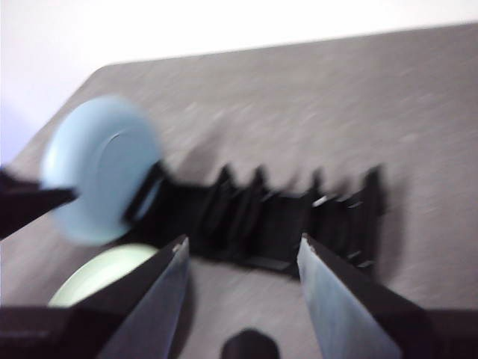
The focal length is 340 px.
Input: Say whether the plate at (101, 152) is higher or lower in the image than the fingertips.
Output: higher
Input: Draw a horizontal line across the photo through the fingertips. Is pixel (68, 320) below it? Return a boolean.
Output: true
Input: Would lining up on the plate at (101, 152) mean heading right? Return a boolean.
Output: false
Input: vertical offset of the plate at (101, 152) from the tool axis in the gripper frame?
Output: down by 3.6 centimeters
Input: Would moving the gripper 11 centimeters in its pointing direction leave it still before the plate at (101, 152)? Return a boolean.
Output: true
